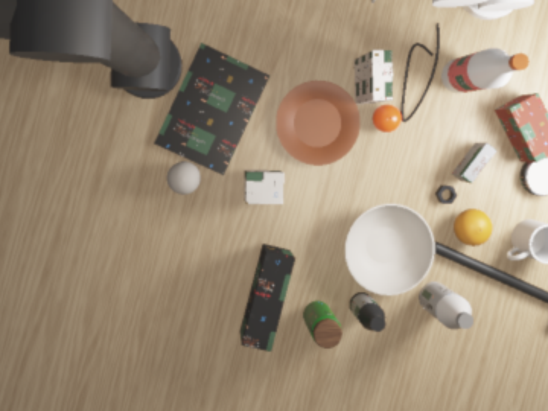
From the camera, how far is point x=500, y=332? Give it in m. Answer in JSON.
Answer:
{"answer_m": 1.50}
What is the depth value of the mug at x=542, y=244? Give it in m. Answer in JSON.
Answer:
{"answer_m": 1.49}
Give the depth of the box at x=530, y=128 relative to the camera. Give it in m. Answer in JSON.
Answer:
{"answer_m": 1.38}
